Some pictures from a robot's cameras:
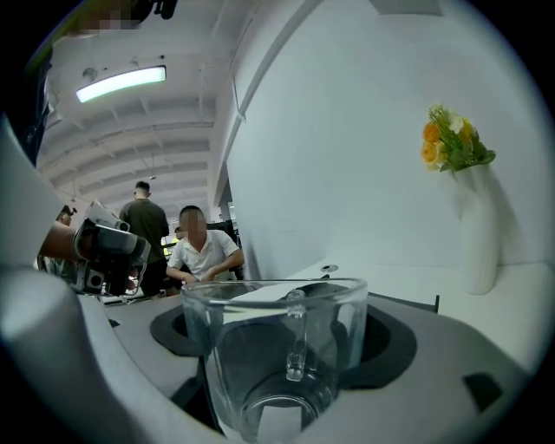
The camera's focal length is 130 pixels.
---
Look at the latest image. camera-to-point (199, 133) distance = 8.7 feet
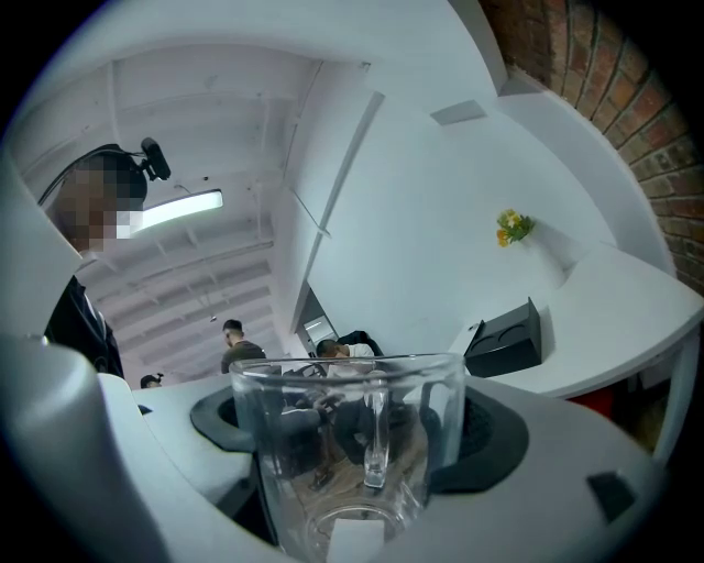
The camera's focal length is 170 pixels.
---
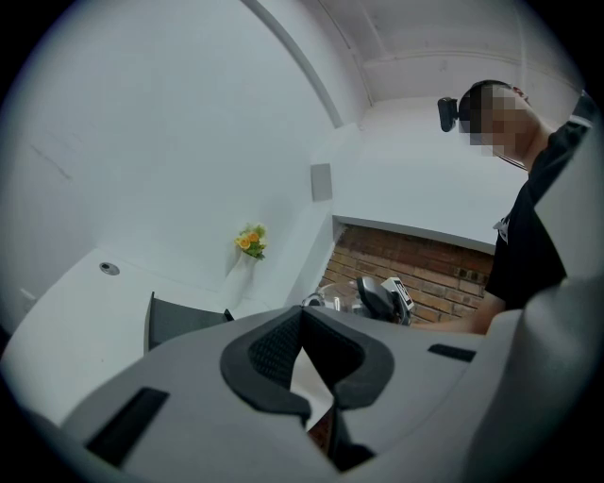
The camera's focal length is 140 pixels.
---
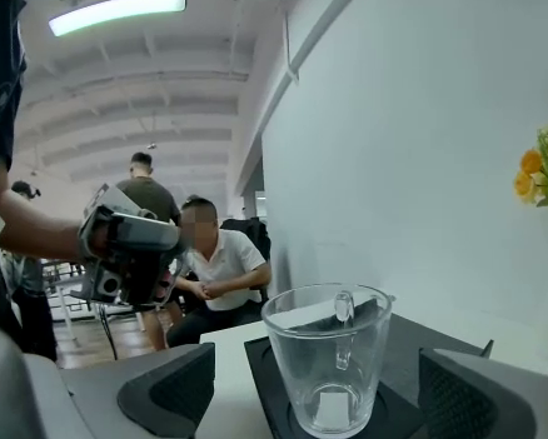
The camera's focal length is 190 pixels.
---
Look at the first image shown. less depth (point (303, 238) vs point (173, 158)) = point (303, 238)
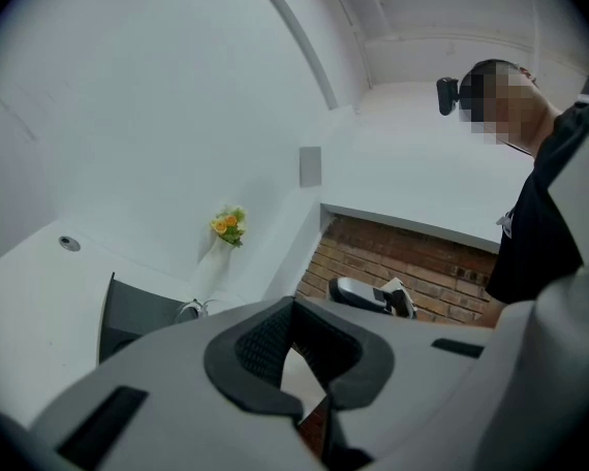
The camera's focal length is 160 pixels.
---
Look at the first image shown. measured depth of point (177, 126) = 6.2 feet
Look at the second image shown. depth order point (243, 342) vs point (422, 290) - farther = point (243, 342)
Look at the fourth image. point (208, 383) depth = 0.2 feet
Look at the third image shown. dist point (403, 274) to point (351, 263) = 0.9 feet
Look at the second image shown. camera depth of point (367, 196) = 3.6 feet
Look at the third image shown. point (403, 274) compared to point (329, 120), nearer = point (403, 274)
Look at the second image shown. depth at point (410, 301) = 3.7 feet
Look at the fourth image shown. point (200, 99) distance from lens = 11.3 feet
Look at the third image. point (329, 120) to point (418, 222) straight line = 3.0 feet
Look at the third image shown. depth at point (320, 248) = 2.7 feet
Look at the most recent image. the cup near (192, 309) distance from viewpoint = 1.0 feet
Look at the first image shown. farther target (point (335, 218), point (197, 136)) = point (197, 136)
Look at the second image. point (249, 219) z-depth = 8.0 feet
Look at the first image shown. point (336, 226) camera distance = 1.7 feet
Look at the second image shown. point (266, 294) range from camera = 15.7 feet
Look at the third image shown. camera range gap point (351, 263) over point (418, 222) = 0.8 feet
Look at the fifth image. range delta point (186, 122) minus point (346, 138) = -1.6 feet
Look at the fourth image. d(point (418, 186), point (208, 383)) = 2.0 feet
